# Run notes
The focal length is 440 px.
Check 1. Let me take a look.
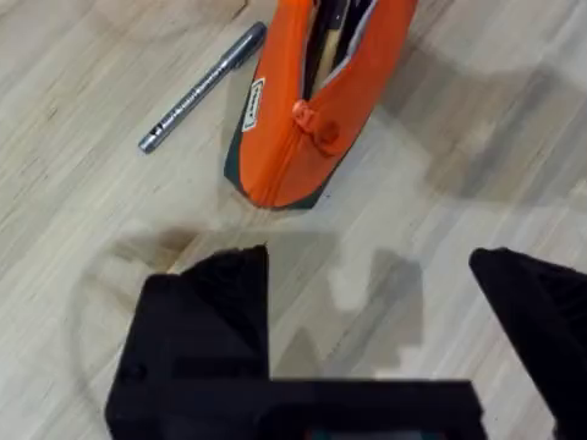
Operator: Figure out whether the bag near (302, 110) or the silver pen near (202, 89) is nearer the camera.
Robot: The bag.
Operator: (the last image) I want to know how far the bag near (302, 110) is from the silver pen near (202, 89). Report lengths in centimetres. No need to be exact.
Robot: 12cm.
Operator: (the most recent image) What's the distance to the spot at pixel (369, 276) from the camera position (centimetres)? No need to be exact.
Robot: 36cm.
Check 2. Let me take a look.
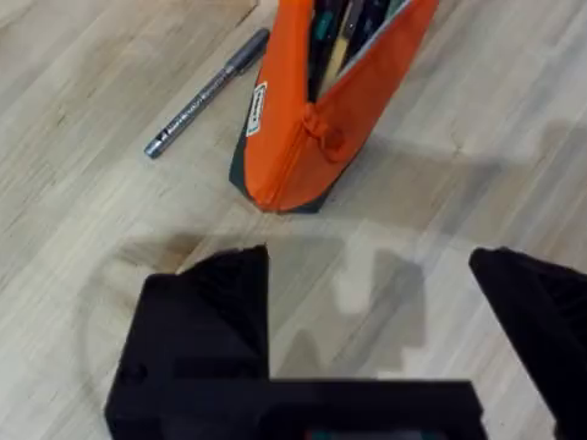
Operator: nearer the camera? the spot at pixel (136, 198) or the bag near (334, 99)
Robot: The bag near (334, 99).
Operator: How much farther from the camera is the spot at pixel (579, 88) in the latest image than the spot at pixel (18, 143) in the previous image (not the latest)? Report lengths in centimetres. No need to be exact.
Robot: 8cm.
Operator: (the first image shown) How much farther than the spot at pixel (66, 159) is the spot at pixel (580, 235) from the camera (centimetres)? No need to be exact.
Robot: 6cm.
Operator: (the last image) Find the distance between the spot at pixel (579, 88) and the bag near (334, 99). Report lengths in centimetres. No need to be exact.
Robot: 27cm.
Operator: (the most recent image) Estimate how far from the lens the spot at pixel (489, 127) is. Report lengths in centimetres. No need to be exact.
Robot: 39cm.
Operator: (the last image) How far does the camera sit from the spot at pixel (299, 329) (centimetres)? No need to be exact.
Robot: 35cm.
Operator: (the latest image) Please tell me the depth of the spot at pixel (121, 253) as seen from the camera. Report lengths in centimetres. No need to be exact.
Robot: 33cm.
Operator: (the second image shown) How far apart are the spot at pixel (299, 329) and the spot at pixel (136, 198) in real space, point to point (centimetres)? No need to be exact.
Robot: 16cm.
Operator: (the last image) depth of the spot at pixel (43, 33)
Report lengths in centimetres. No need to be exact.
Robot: 35cm.
